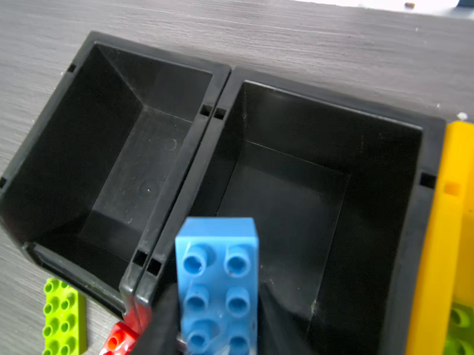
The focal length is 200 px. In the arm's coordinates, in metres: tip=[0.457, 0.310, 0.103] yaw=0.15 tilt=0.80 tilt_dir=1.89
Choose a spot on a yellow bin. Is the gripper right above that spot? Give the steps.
Yellow bin: pixel (455, 160)
Going straight down, the gripper lands at: (219, 292)
Error right in the picture ~ 0.117 m
Error up in the picture ~ 0.056 m
Picture right, in the arm's axes = (cos(yaw), sin(yaw)) = (cos(0.15), sin(0.15)) = (0.989, 0.149)
Picture up, in the arm's axes = (-sin(yaw), cos(yaw)) = (-0.149, 0.989)
Move = error right * picture right + error up * picture up = 0.117 * (0.989, 0.149) + 0.056 * (-0.149, 0.989) = (0.107, 0.073) m
Target = tip + move = (0.457, 0.310) + (0.107, 0.073) = (0.564, 0.383) m
Length of the move = sqrt(0.107**2 + 0.073**2) = 0.130 m
Lined up (within 0.02 m)? 0.130 >= 0.02, so no
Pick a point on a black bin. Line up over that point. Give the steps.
Black bin: pixel (329, 101)
Going straight down, the gripper lands at: (219, 292)
Error right in the picture ~ 0.065 m
Error up in the picture ~ 0.094 m
Picture right, in the arm's axes = (cos(yaw), sin(yaw)) = (cos(0.15), sin(0.15)) = (0.989, 0.149)
Picture up, in the arm's axes = (-sin(yaw), cos(yaw)) = (-0.149, 0.989)
Move = error right * picture right + error up * picture up = 0.065 * (0.989, 0.149) + 0.094 * (-0.149, 0.989) = (0.050, 0.103) m
Target = tip + move = (0.457, 0.310) + (0.050, 0.103) = (0.507, 0.413) m
Length of the move = sqrt(0.050**2 + 0.103**2) = 0.114 m
Lined up already (within 0.02 m)? 0.114 >= 0.02, so no
